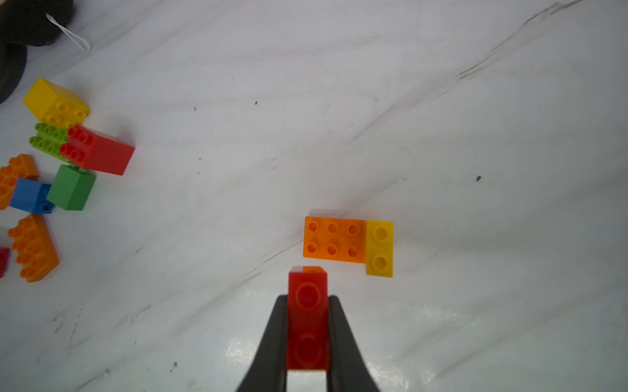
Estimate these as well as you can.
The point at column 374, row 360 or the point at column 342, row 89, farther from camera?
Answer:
point at column 342, row 89
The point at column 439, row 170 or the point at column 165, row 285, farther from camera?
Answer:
point at column 165, row 285
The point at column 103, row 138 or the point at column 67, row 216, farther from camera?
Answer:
point at column 67, row 216
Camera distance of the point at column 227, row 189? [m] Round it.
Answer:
0.21
